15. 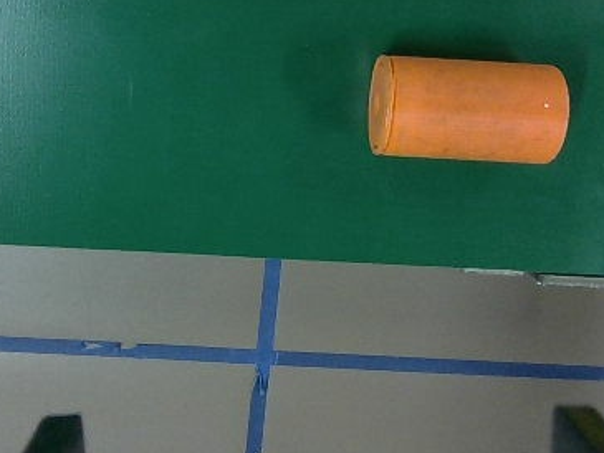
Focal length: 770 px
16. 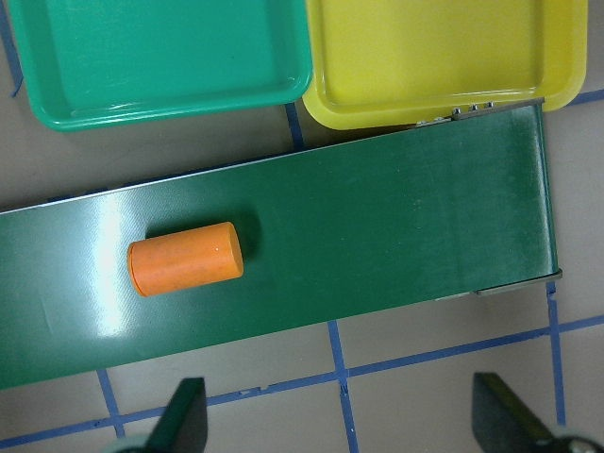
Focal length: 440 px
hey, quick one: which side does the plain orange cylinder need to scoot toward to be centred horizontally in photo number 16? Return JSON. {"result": "right"}
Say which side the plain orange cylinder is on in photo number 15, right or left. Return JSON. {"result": "right"}
